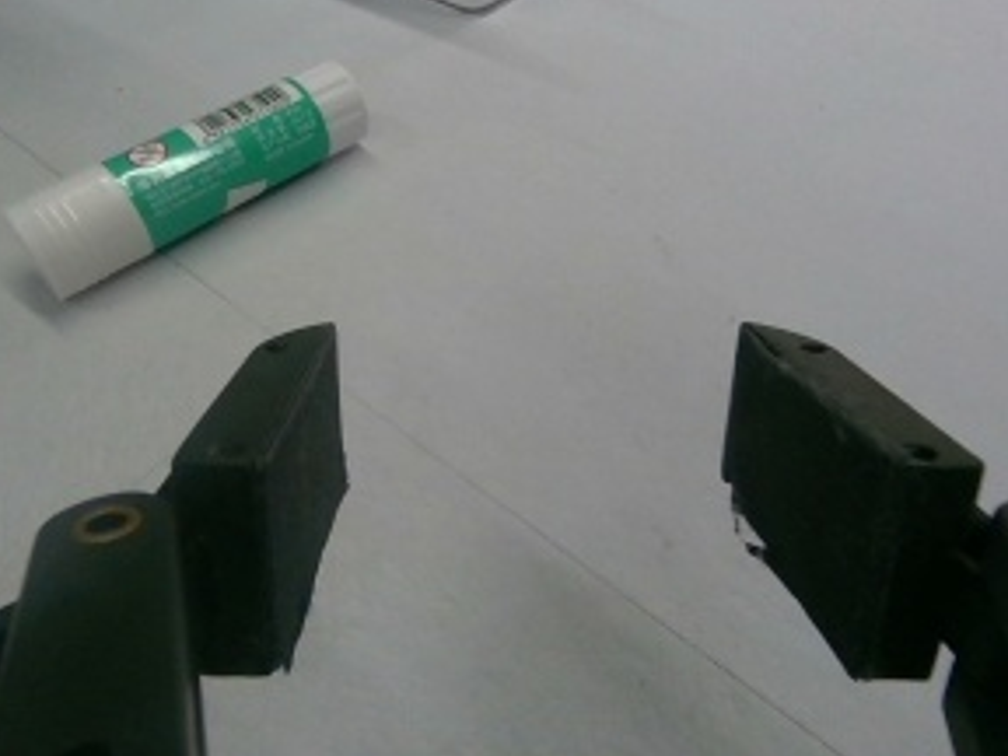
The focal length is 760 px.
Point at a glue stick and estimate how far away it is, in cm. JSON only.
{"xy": [138, 201], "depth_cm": 18.6}
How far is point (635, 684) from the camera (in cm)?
13.0
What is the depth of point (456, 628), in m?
0.137
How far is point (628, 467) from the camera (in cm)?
15.7
